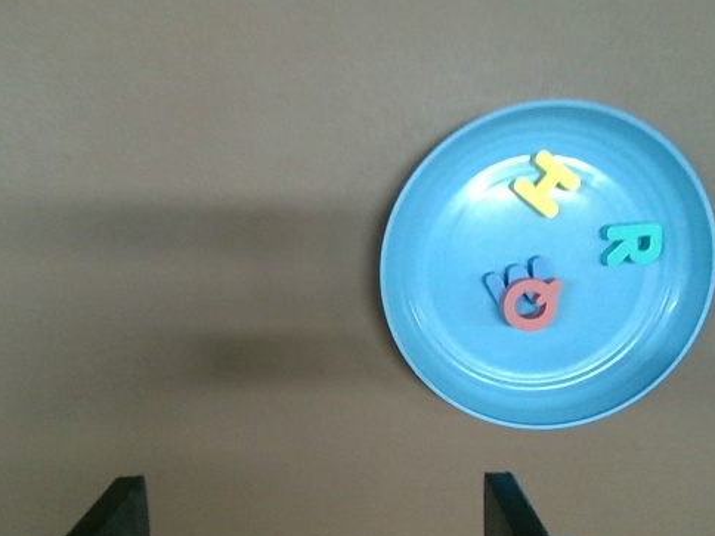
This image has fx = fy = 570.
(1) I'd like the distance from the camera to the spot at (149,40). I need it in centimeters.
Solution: 34.2 cm
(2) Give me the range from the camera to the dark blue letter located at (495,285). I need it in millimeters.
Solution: 352 mm
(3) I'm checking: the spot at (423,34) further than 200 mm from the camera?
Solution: yes
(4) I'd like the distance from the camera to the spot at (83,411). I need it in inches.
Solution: 15.1 in
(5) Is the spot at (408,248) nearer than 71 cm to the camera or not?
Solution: yes
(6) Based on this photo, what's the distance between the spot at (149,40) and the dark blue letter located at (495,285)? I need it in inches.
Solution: 10.1 in
